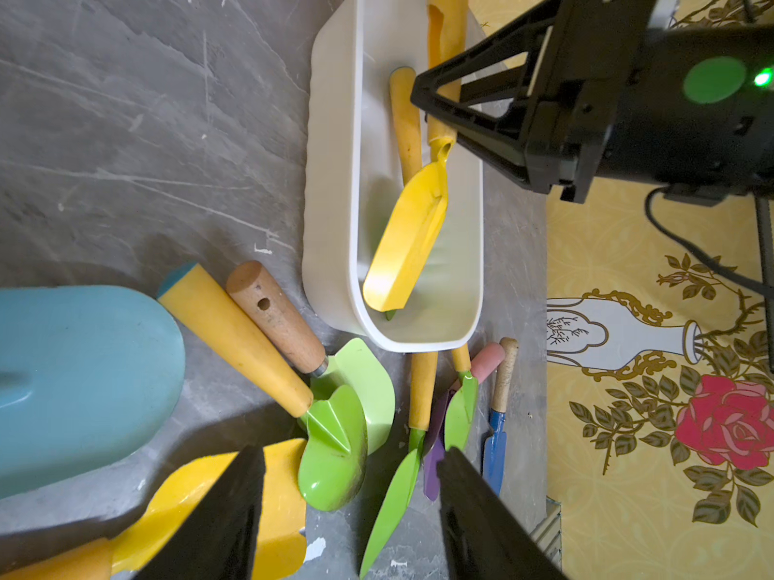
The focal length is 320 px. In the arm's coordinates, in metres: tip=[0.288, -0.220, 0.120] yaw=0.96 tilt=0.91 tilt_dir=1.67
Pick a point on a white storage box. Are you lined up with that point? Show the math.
White storage box: at (392, 37)
Going straight down, the gripper lands at: (197, 392)
Offset right in the image ≈ 0.136 m
Offset up in the image ≈ 0.250 m
Image right, in the arm's axes = (cos(yaw), sin(yaw)) = (cos(0.96), sin(0.96)) = (0.574, 0.819)
Image up, in the arm's axes = (-sin(yaw), cos(yaw)) = (-0.819, 0.574)
Move = offset right × image right + offset up × image up = 0.136 × (0.574, 0.819) + 0.250 × (-0.819, 0.574) = (-0.127, 0.255) m
New position = tip + move = (0.288, -0.220) + (-0.127, 0.255) = (0.161, 0.035) m
Length of the move = √((-0.127)² + 0.255²) = 0.285 m
Lined up (within 0.02 m)? 0.285 ≥ 0.02, so no
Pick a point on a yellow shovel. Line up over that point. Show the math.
Yellow shovel: at (96, 560)
Going straight down, the gripper lands at: (197, 392)
Offset right in the image ≈ -0.045 m
Offset up in the image ≈ -0.053 m
Image right, in the arm's axes = (cos(yaw), sin(yaw)) = (cos(0.96), sin(0.96)) = (0.574, 0.819)
Image up, in the arm's axes = (-sin(yaw), cos(yaw)) = (-0.819, 0.574)
Move = offset right × image right + offset up × image up = -0.045 × (0.574, 0.819) + (-0.053) × (-0.819, 0.574) = (0.018, -0.067) m
New position = tip + move = (0.288, -0.220) + (0.018, -0.067) = (0.306, -0.287) m
Length of the move = √(0.018² + (-0.067)²) = 0.069 m
Already lined up (within 0.02 m)? 0.069 ≥ 0.02, so no
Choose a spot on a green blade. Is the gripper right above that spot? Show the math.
Green blade: at (460, 413)
Going straight down, the gripper lands at: (197, 392)
Offset right in the image ≈ 0.258 m
Offset up in the image ≈ -0.060 m
Image right, in the arm's axes = (cos(yaw), sin(yaw)) = (cos(0.96), sin(0.96)) = (0.574, 0.819)
Image up, in the arm's axes = (-sin(yaw), cos(yaw)) = (-0.819, 0.574)
Move = offset right × image right + offset up × image up = 0.258 × (0.574, 0.819) + (-0.060) × (-0.819, 0.574) = (0.197, 0.177) m
New position = tip + move = (0.288, -0.220) + (0.197, 0.177) = (0.485, -0.043) m
Length of the move = √(0.197² + 0.177²) = 0.265 m
Lined up (within 0.02 m)? 0.265 ≥ 0.02, so no
